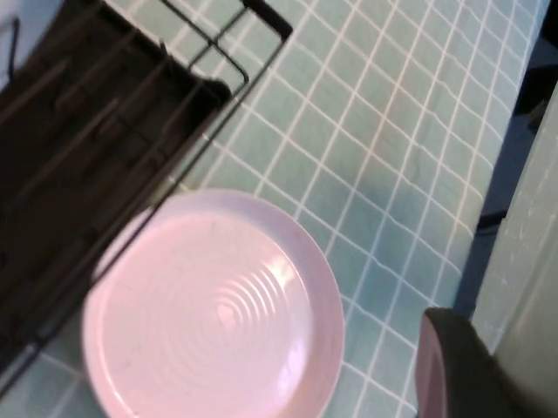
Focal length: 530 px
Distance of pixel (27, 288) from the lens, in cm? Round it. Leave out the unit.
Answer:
32
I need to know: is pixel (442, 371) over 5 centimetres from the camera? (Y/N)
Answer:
Y.
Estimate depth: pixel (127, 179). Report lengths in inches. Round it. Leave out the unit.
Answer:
15
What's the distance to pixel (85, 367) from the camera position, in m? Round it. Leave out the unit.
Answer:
0.32
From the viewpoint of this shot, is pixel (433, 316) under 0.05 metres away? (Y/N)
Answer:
N.
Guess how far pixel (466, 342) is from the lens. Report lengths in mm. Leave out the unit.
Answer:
97
